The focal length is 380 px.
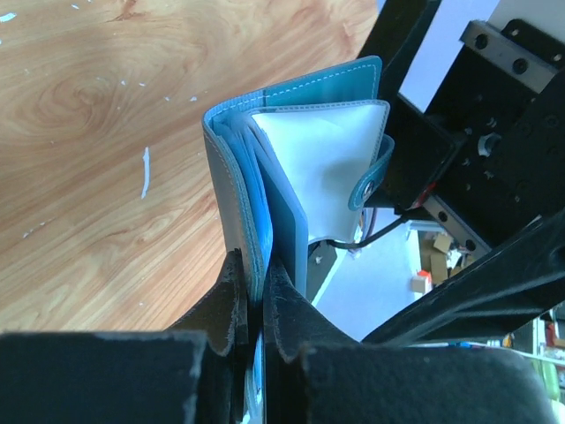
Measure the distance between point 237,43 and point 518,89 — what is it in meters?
0.23

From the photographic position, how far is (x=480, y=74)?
17.7 cm

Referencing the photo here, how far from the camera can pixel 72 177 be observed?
0.665 feet

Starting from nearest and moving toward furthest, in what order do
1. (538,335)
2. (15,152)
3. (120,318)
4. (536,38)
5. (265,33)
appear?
(536,38)
(15,152)
(120,318)
(265,33)
(538,335)

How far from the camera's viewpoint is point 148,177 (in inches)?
9.73

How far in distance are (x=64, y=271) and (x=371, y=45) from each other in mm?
196

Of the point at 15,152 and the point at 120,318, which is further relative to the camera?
the point at 120,318

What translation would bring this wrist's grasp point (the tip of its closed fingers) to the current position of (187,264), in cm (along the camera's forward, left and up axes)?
(13.2, 6.1, -2.0)

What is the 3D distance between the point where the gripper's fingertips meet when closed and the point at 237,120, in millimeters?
54

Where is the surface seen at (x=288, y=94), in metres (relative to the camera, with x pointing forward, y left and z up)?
(0.156, -0.002, 0.048)

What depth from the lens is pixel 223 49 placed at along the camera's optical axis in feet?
1.01

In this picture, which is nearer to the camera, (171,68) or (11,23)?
(11,23)

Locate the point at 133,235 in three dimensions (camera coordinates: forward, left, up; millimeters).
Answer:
(238, 95, -15)

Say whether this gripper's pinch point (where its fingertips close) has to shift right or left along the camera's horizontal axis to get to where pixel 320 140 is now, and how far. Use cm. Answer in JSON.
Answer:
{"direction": "right", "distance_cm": 2.6}

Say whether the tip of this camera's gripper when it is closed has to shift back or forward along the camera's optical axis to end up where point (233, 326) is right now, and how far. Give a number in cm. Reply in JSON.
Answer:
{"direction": "back", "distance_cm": 6.9}

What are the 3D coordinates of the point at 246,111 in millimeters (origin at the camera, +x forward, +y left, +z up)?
(147, 14, 39)

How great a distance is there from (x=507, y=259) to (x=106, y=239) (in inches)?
7.98

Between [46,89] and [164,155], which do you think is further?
[164,155]

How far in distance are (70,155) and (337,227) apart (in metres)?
0.15

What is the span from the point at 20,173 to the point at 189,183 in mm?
116

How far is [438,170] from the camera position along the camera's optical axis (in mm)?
190

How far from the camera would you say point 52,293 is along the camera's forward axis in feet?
0.64

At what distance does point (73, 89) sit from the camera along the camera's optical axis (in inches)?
7.96

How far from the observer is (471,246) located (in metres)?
0.19

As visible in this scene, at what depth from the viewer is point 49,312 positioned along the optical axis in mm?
194

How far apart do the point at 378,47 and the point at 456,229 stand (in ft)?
0.32

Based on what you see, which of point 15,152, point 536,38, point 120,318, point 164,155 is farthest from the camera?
point 164,155
